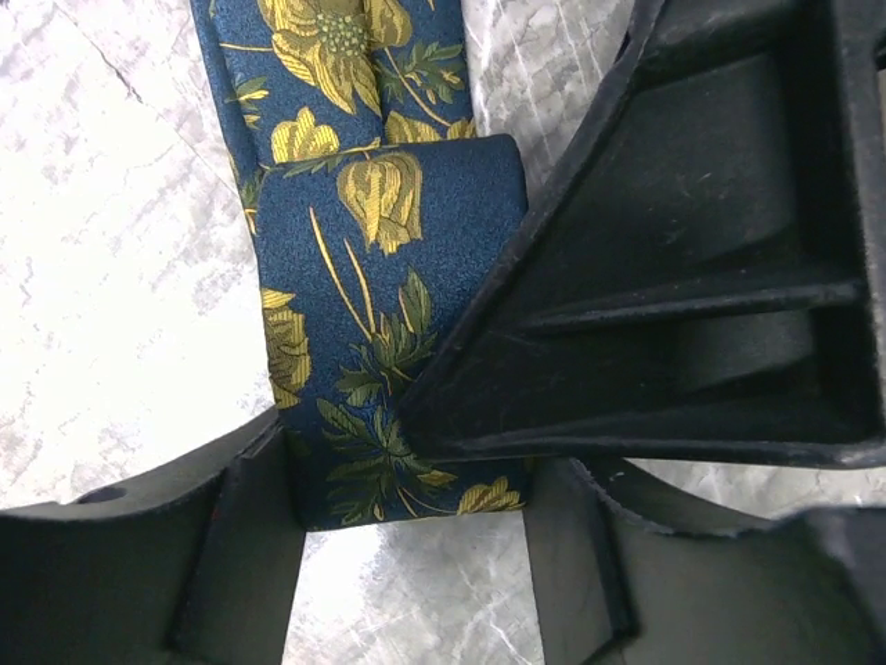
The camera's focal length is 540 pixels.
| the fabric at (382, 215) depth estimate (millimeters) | 103 |
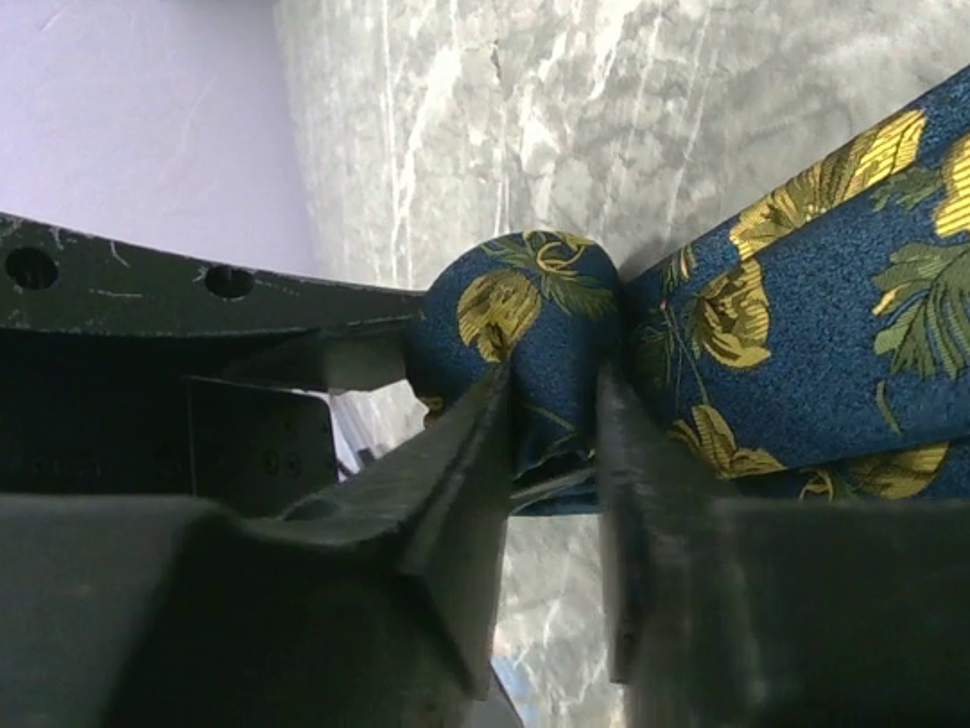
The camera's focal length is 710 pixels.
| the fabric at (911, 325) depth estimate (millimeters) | 87 |
